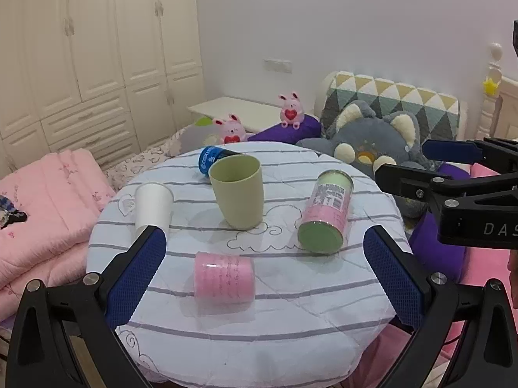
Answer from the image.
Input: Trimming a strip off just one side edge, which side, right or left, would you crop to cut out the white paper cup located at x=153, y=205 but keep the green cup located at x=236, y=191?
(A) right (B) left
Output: (B) left
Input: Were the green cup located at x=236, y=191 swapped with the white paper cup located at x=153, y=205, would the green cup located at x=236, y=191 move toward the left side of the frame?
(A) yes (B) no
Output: (A) yes
